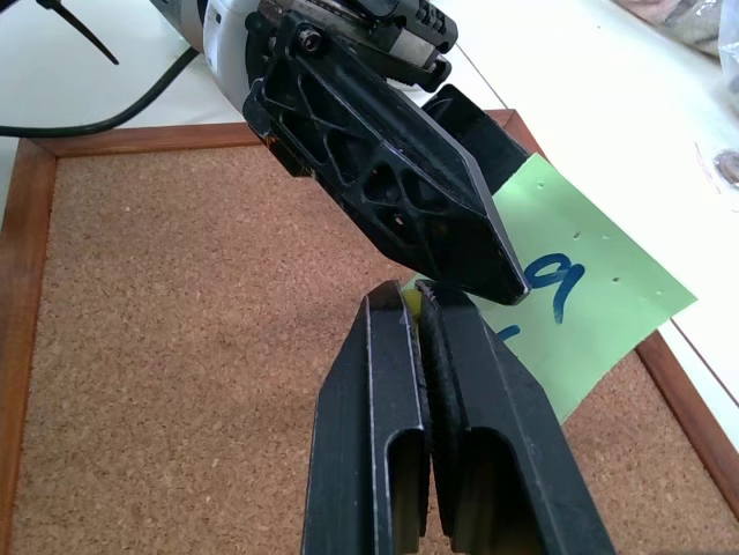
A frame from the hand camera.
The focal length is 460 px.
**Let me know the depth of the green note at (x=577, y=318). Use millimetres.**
Close to 102 millimetres.

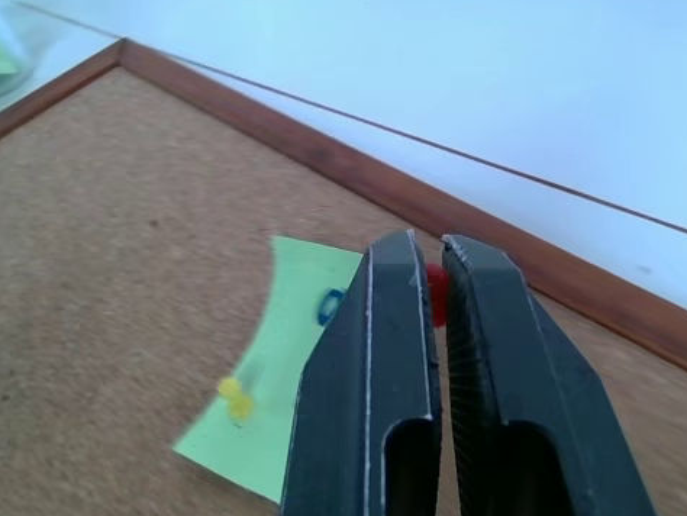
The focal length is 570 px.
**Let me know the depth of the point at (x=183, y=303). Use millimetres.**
Close to 203 millimetres.

